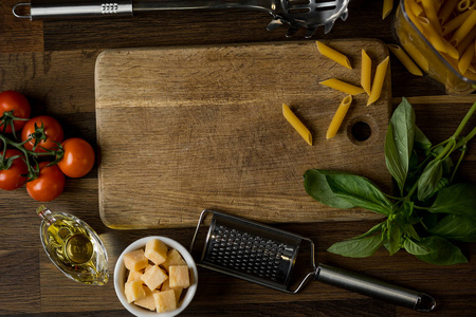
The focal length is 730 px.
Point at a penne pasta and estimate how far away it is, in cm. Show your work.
Position in the image: (378, 81)
Opposite edges: (369, 105), (387, 56)
Apparent size = sqrt((387 - 369)^2 + (105 - 56)^2) = 52 px
Actual size ≈ 5.0 cm
Distance = focal length * actual size / apparent size = 730 * 5.0 / 52 = 70.2 cm
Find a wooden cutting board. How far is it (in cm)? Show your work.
Position in the image: (229, 132)
Opposite edges: (97, 143), (387, 117)
Apparent size = sqrt((387 - 97)^2 + (143 - 117)^2) = 291 px
Actual size ≈ 28.6 cm
Distance = focal length * actual size / apparent size = 730 * 28.6 / 291 = 71.7 cm
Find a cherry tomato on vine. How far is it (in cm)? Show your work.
Position in the image: (49, 132)
Opposite edges: (21, 136), (61, 129)
Apparent size = sqrt((61 - 21)^2 + (136 - 129)^2) = 41 px
Actual size ≈ 3.9 cm
Distance = focal length * actual size / apparent size = 730 * 3.9 / 41 = 69.4 cm
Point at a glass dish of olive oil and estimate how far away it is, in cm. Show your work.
Position in the image: (73, 247)
Opposite edges: (38, 207), (105, 283)
Apparent size = sqrt((105 - 38)^2 + (283 - 207)^2) = 101 px
Actual size ≈ 10.0 cm
Distance = focal length * actual size / apparent size = 730 * 10.0 / 101 = 72.3 cm
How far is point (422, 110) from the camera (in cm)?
73.9
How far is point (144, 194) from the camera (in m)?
0.722
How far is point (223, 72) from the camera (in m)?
0.722
